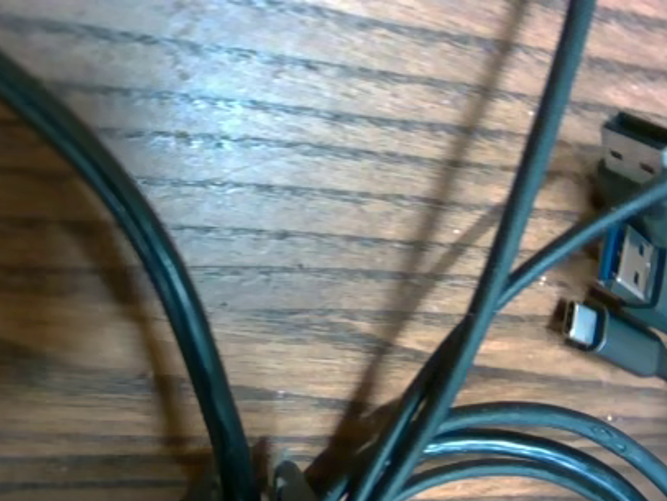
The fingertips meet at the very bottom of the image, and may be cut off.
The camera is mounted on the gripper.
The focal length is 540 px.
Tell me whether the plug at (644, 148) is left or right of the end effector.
right
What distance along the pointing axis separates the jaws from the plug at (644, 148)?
roughly 30 mm
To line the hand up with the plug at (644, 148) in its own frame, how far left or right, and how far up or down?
73 mm right, then 54 mm up
